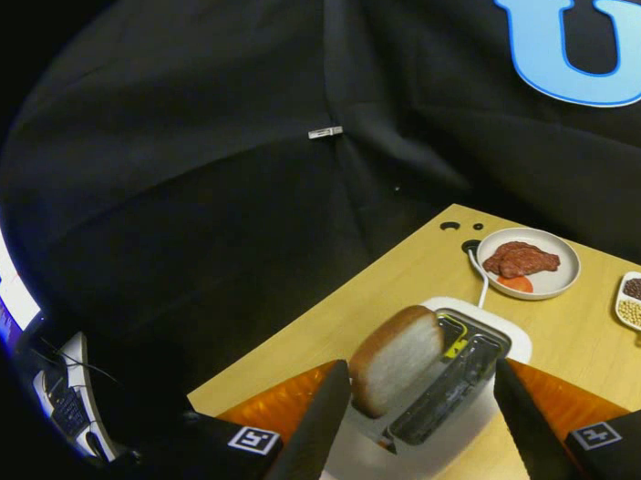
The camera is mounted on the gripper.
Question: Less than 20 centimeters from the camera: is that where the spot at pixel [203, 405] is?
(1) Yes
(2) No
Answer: 2

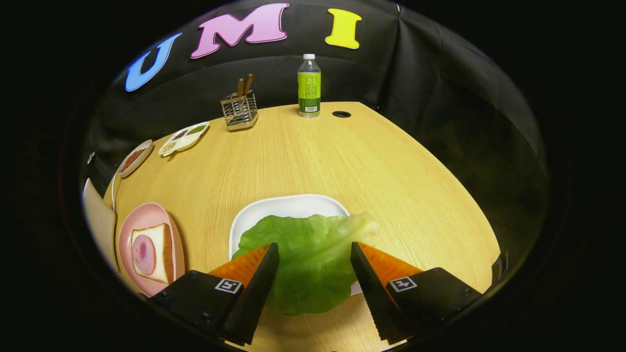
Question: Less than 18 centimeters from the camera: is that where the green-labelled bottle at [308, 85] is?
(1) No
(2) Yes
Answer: 1

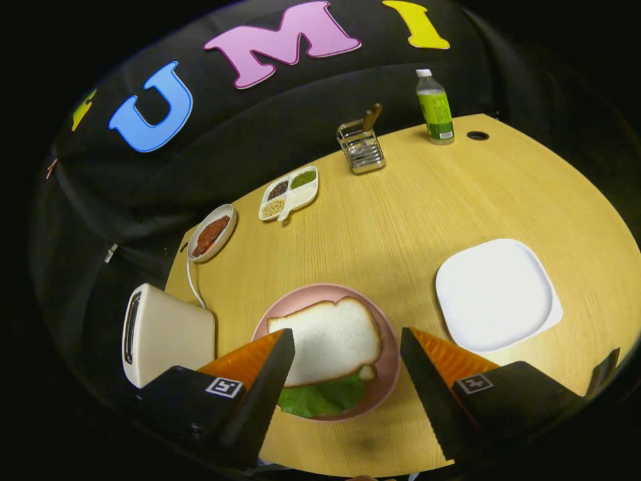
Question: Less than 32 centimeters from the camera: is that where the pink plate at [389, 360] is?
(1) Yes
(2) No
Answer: 1

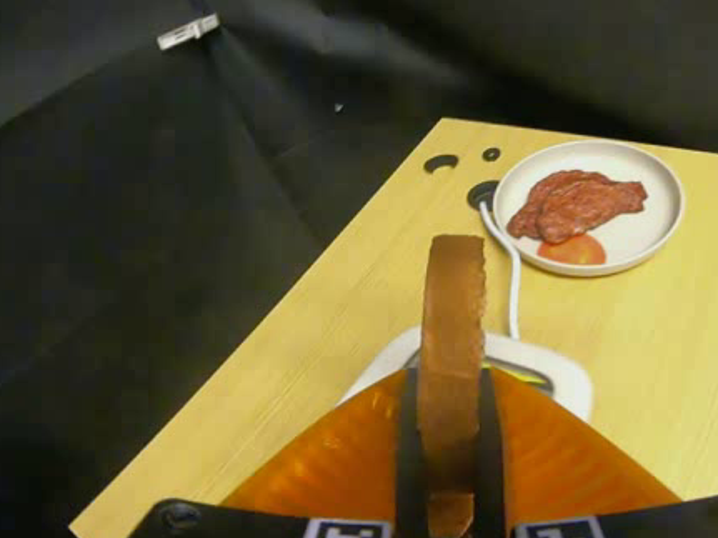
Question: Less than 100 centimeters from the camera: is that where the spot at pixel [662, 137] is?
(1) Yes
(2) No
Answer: 1

